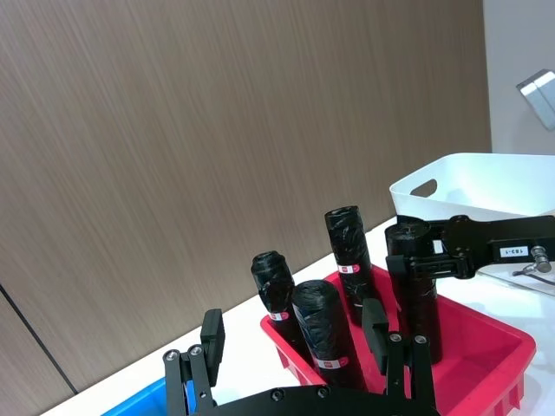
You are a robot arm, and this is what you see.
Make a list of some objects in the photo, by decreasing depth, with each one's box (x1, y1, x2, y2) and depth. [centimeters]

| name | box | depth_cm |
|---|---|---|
| white plastic basket | [390, 153, 555, 221] | 64.0 |
| black wrapped cylinder | [324, 205, 379, 325] | 43.2 |
| black wrapped cylinder | [251, 251, 312, 364] | 38.8 |
| red plastic basket | [261, 267, 536, 416] | 35.8 |
| black wrapped cylinder | [385, 218, 442, 363] | 35.2 |
| black wrapped cylinder | [292, 281, 365, 390] | 29.5 |

